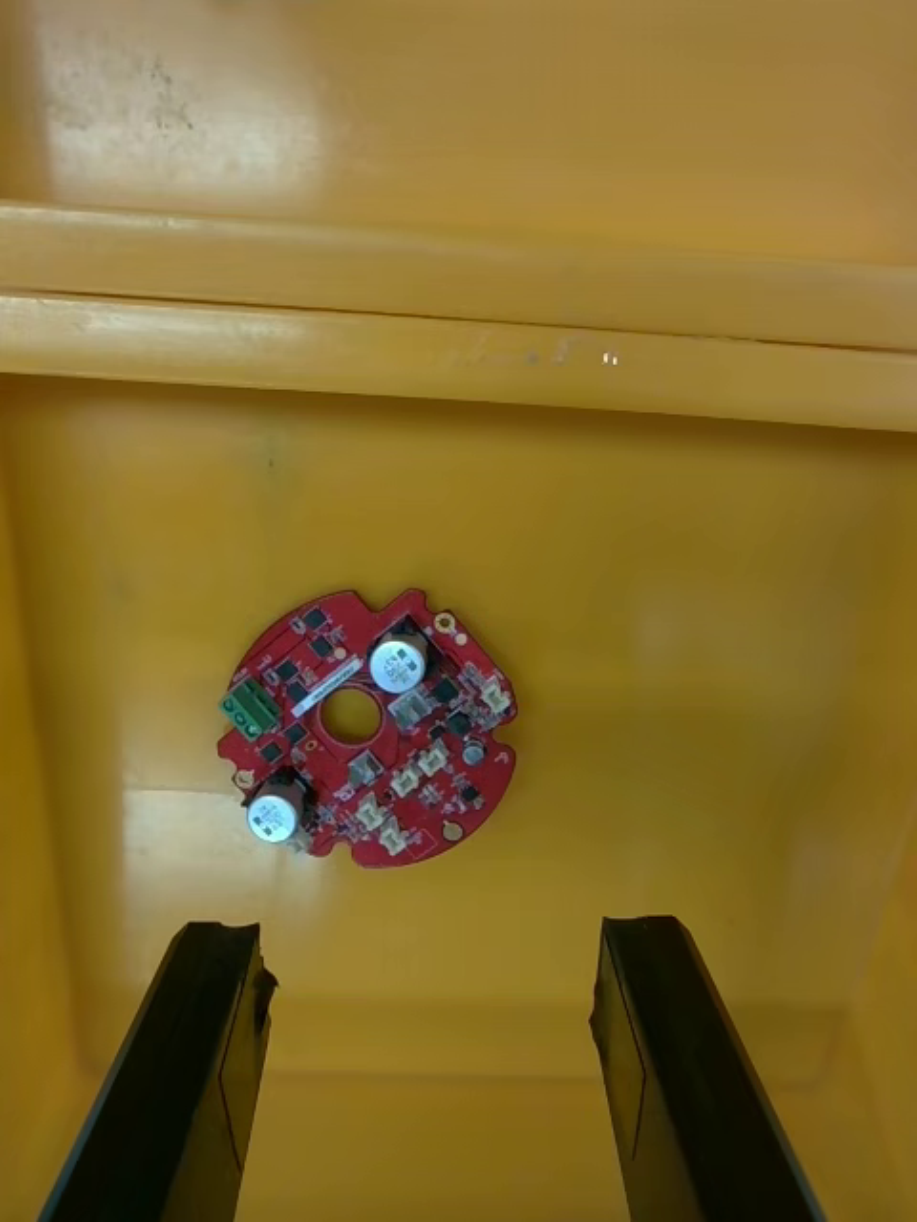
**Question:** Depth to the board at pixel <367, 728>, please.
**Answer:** approximately 9.5 in

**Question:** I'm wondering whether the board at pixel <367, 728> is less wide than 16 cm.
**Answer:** yes

